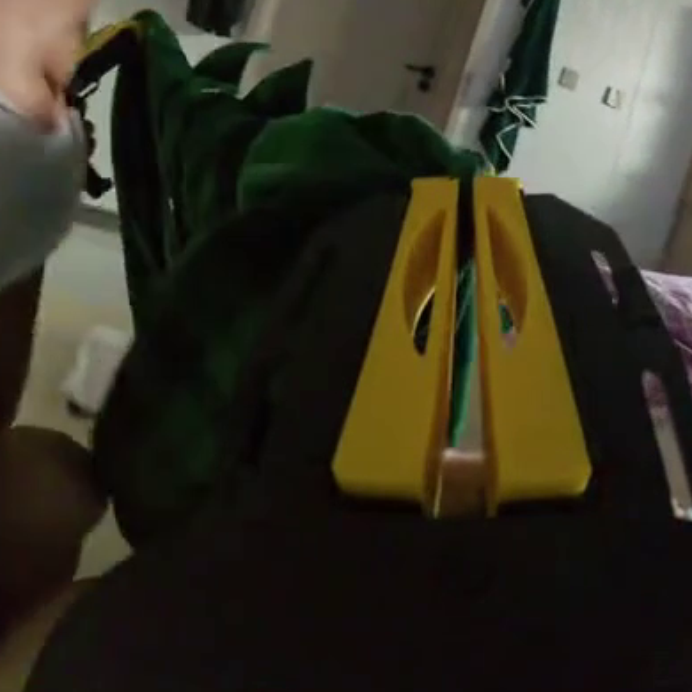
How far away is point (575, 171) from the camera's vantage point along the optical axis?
2.44 m

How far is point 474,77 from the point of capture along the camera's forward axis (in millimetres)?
2118

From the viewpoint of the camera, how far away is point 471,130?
2.26m

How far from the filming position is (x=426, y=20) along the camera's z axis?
215.6cm

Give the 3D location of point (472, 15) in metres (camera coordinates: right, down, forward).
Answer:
(0.565, -1.580, 1.992)

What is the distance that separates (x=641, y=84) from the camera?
7.272 ft

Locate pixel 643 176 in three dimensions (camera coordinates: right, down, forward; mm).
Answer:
(1780, -951, 2517)

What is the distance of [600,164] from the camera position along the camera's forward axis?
243.8 centimetres

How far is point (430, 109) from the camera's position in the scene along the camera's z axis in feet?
7.62

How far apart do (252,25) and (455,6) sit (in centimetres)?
107.1

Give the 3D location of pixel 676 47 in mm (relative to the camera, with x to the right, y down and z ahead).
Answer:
(1928, -1684, 2114)

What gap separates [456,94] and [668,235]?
1773 millimetres

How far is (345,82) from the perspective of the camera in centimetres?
229.0

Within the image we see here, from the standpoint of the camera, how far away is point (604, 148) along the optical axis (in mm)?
2391
